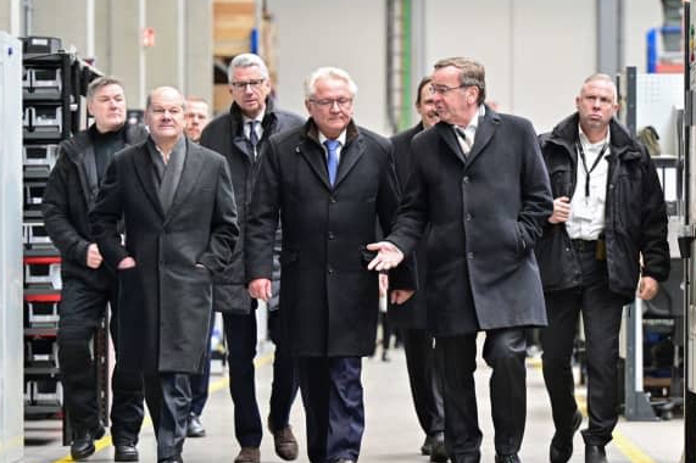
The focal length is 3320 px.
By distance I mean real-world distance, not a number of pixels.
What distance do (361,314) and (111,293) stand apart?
9.90 feet

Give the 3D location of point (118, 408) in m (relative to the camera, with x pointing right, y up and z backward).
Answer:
(-1.23, -0.95, -17.80)

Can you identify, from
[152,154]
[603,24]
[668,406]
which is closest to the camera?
[152,154]

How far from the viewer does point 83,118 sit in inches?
803

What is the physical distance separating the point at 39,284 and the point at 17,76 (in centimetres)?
195

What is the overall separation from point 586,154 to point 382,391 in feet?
38.1

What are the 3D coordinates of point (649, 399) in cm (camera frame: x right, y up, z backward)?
(208, -116, -2292)

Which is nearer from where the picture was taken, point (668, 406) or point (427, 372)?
point (427, 372)

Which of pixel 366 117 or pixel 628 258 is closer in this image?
pixel 628 258

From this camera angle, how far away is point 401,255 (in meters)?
15.3

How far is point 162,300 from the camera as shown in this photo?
51.3ft

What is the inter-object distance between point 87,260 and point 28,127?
8.52 ft

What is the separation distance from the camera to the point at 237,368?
17.8 m

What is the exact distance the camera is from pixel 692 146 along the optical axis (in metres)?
16.3

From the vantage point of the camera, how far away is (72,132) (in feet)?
65.3

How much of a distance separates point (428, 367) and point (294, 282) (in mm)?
2867

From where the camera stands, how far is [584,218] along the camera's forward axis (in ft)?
55.0

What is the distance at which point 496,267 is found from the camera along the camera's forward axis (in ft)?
50.2

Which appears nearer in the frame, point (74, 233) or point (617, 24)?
point (74, 233)

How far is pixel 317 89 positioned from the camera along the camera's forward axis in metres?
15.7

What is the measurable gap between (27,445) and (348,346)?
192 inches

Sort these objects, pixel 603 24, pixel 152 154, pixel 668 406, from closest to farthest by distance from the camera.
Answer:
pixel 152 154
pixel 668 406
pixel 603 24

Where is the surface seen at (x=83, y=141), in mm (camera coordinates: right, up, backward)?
(-1458, 494, -18312)
